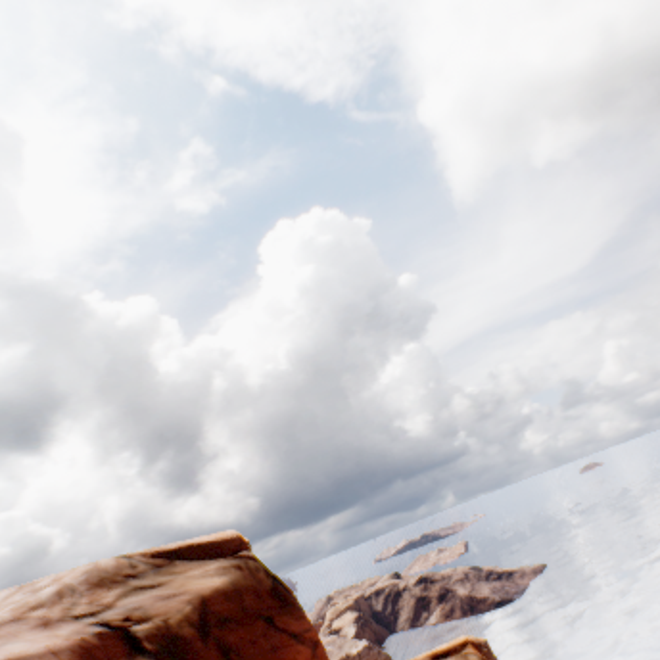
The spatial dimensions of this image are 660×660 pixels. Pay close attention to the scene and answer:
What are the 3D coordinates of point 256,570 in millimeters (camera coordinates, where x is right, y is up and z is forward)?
(-1706, -5908, 14432)

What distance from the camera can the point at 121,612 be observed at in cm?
1151

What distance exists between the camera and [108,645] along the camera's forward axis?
390 inches

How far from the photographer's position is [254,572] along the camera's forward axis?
1431 centimetres

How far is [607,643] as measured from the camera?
74.4 metres

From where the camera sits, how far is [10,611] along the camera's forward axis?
1147cm

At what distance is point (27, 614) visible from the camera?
11.2 metres

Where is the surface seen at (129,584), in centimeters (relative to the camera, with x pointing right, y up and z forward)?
(-415, -548, 1285)

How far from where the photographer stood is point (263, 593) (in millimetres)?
13627

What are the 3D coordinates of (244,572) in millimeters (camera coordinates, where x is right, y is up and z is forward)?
(-1933, -5812, 14102)

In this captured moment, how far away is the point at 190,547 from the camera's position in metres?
14.9

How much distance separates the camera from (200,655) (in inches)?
420
